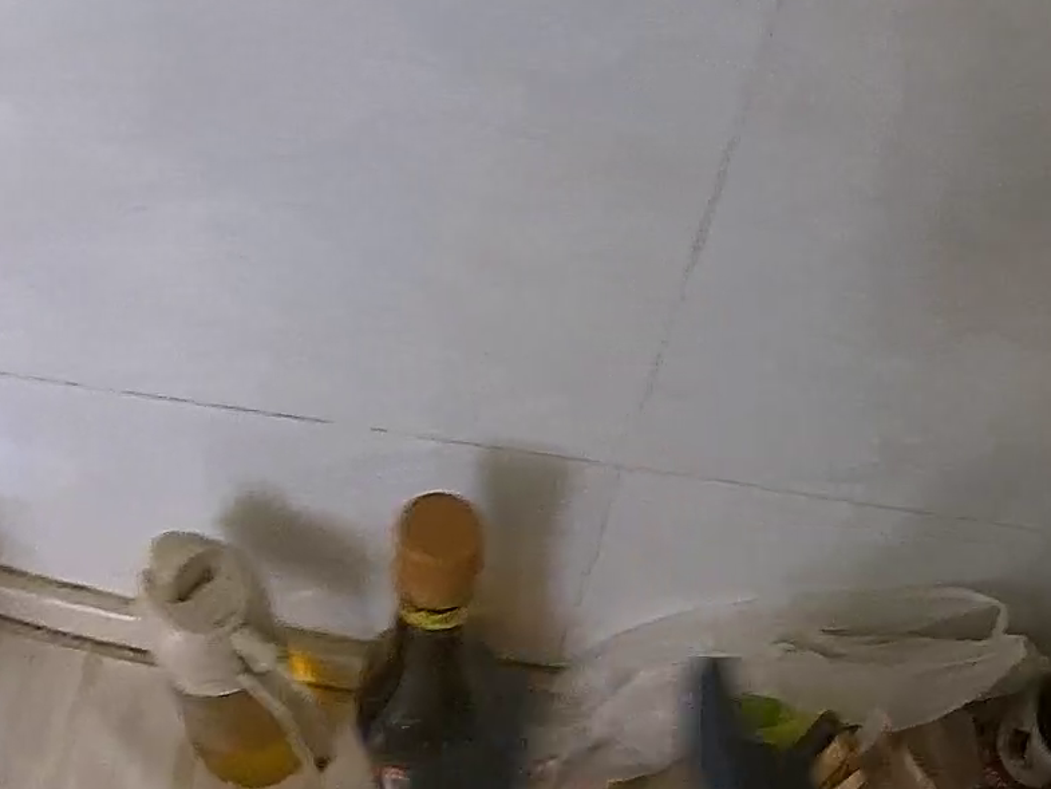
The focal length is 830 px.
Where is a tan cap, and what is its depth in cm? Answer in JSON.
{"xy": [439, 527], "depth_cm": 29.1}
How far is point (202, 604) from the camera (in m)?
0.317
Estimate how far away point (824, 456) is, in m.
0.325
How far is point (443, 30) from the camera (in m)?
0.198
